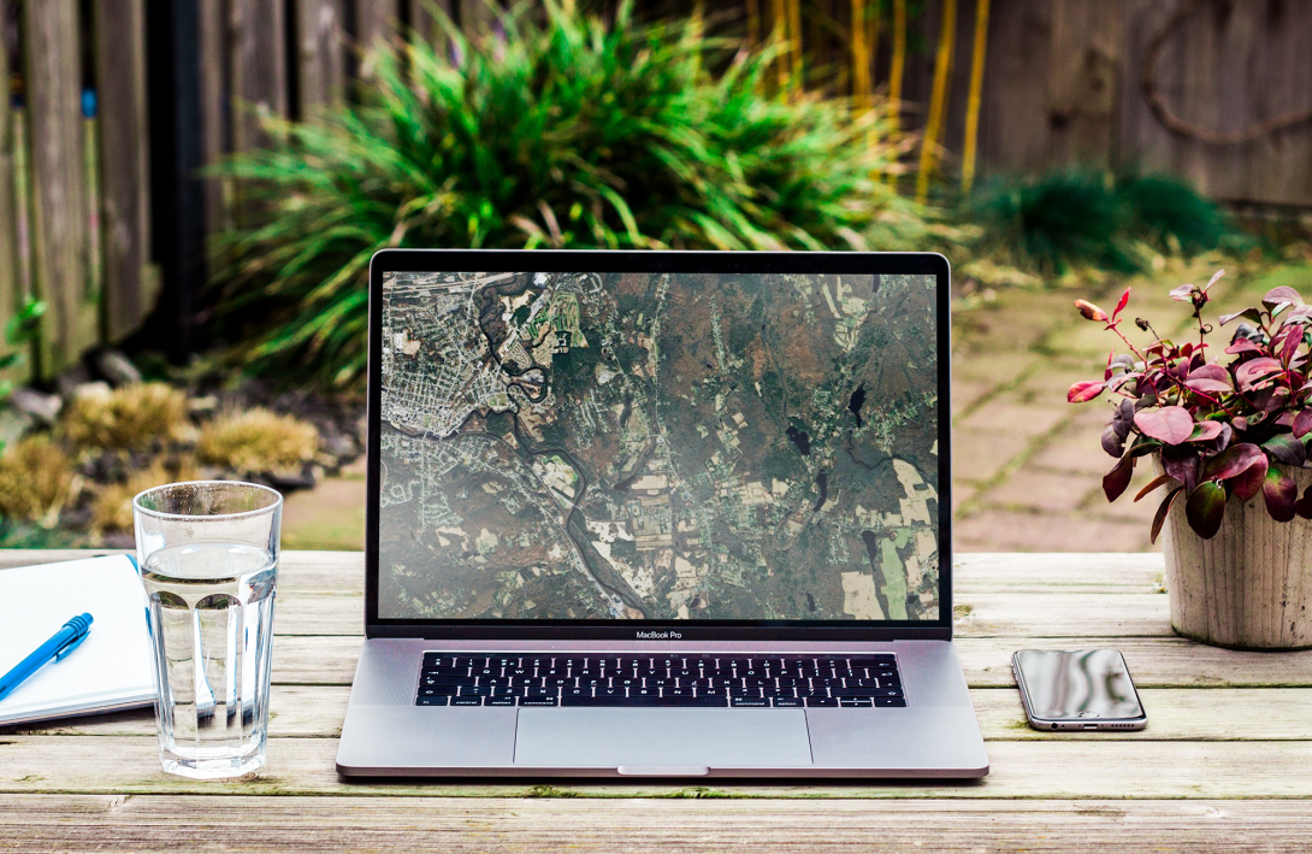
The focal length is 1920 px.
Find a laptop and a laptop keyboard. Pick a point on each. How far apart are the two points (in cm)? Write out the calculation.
Laptop: pixel (657, 518), depth ≈ 113.8 cm
Laptop keyboard: pixel (662, 679), depth ≈ 109.7 cm
Offset in the image plane ≈ 9.0 cm
Depth offset = 113.8 - 109.7 = 4.1 cm
Straight-line distance = sqrt(offset in the image plane^2 + depth offset^2) = sqrt(9.0^2 + 4.1^2) = 9.9 cm
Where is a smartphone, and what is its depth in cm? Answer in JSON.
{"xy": [1077, 690], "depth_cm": 110.9}
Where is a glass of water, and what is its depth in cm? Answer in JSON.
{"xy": [212, 620], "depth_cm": 101.7}
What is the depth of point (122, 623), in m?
1.168
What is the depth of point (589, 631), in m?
1.130
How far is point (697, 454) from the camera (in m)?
1.137
